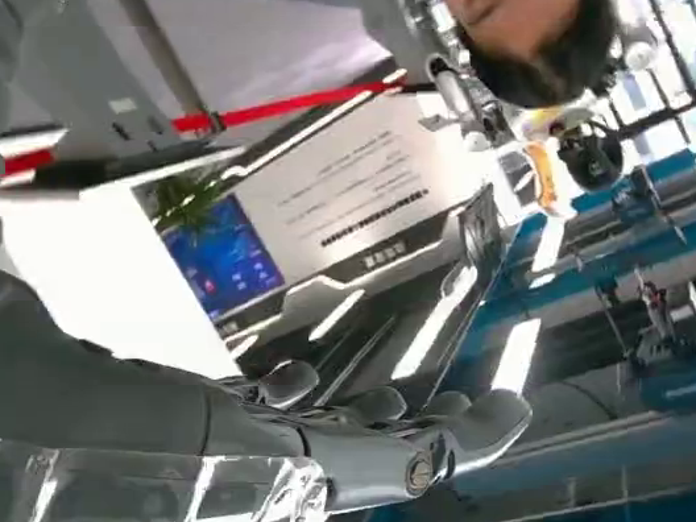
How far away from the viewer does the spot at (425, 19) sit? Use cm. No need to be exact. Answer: approx. 200 cm
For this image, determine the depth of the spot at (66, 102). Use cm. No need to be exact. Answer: approx. 125 cm
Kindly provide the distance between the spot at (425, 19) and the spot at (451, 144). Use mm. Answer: approx. 3894 mm
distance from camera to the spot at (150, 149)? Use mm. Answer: approx. 1285 mm
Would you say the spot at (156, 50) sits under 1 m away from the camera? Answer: no
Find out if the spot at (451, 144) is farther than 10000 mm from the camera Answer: no
